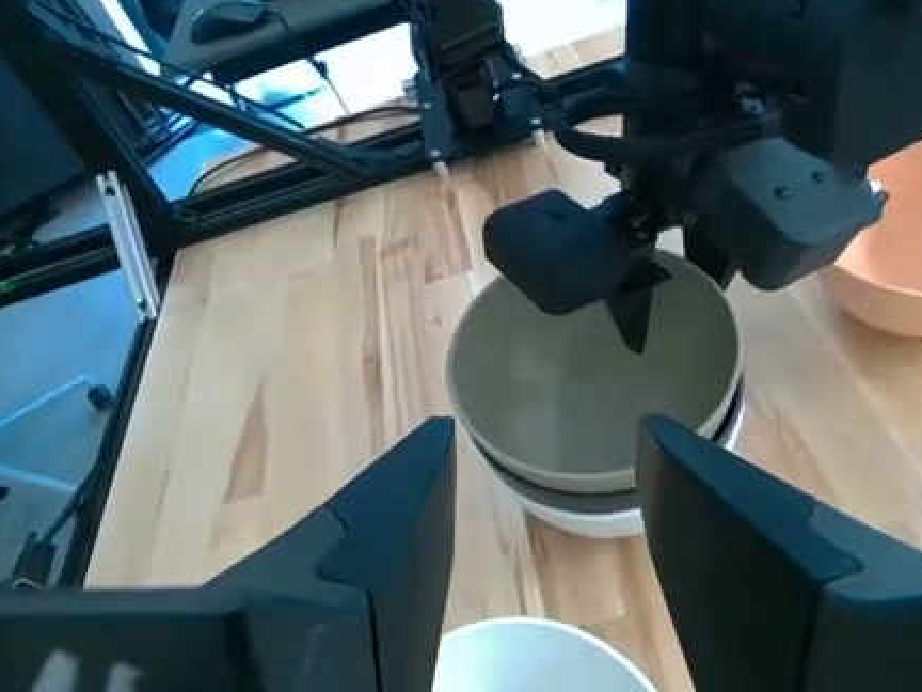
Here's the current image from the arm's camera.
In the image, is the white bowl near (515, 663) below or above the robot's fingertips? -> below
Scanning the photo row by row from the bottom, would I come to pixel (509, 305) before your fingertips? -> no
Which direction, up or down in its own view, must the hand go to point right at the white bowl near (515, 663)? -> down
